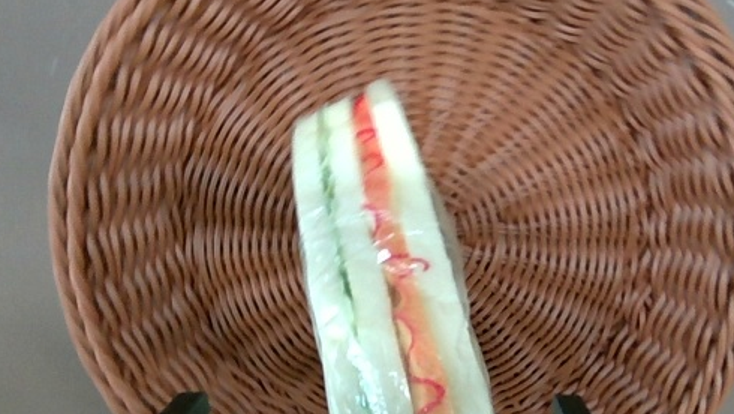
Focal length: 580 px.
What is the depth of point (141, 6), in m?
0.221
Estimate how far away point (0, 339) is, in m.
0.300
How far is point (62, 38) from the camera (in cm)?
27.3
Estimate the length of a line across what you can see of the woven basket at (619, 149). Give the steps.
Real span ~ 29.1 cm
Opposite edges: (102, 393), (719, 20)
Span in the image = sqrt((719 - 102)**2 + (393 - 20)**2) = 721 px
